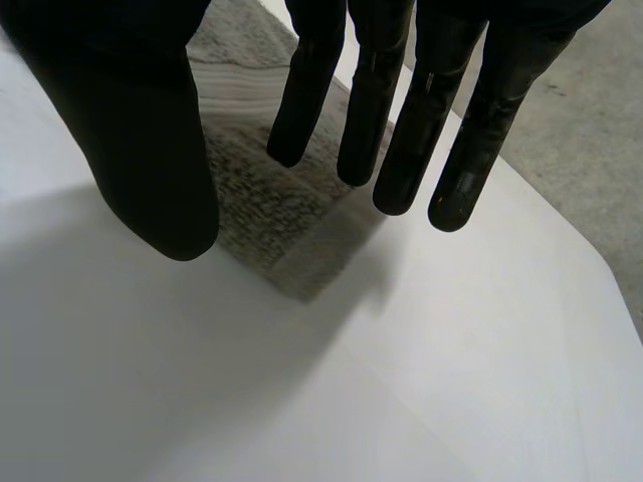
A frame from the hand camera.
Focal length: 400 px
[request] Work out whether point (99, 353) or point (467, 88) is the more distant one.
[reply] point (467, 88)
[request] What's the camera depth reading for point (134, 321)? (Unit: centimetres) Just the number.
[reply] 10.3
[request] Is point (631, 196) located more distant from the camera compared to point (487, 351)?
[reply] Yes
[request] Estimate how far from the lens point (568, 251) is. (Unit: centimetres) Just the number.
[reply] 45.2
